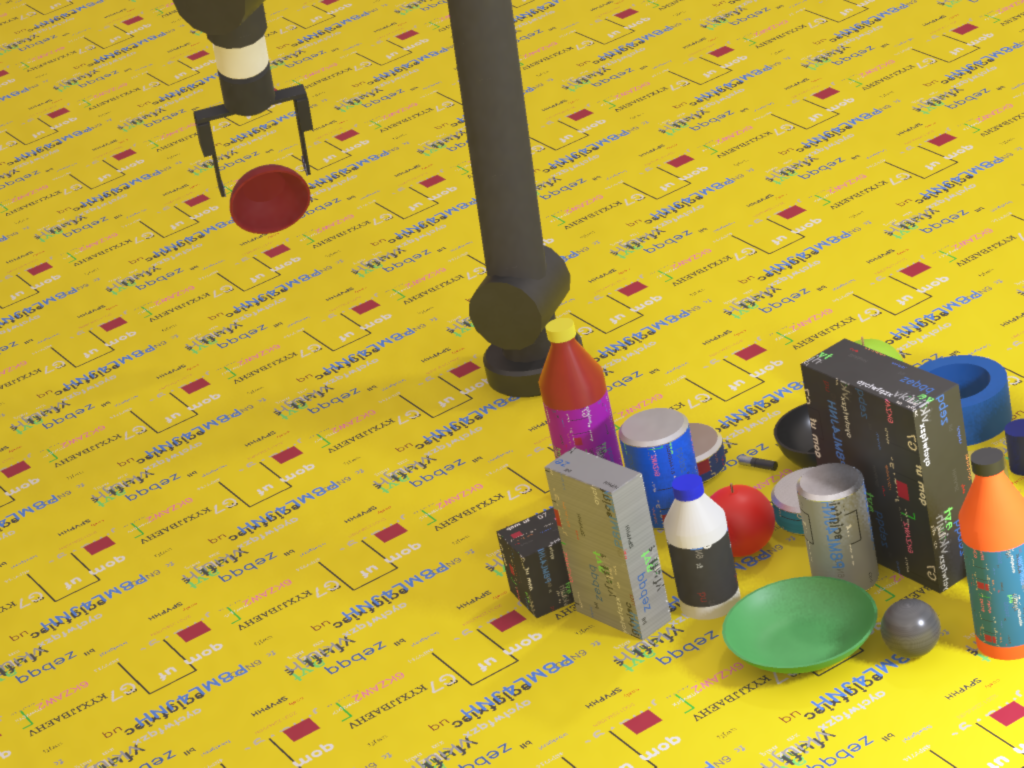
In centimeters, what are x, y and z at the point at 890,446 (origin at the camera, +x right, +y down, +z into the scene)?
(36.4, 6.0, 270.7)

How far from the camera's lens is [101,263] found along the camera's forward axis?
3.802 metres

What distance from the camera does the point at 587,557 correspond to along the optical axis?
2786 mm

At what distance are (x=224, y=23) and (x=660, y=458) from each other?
0.676 metres

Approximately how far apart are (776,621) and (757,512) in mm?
135

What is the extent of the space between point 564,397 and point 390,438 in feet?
1.146

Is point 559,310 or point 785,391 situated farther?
point 559,310

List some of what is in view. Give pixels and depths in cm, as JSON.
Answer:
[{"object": "bottle", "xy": [994, 556], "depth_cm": 258.1}, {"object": "ball", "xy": [910, 628], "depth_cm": 263.6}]

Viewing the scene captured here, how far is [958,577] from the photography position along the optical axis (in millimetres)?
2761

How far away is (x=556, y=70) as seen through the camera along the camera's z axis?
406.7 cm

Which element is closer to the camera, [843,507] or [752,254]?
[843,507]

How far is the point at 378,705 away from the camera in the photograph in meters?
2.777

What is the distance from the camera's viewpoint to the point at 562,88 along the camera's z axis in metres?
4.006

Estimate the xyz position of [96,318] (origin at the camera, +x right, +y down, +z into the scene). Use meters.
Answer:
(-0.541, -0.085, 3.658)

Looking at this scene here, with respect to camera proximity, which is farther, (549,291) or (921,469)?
(549,291)

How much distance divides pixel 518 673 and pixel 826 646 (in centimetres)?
30.6

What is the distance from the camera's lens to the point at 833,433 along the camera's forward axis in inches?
109.34

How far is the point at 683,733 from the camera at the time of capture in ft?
8.660
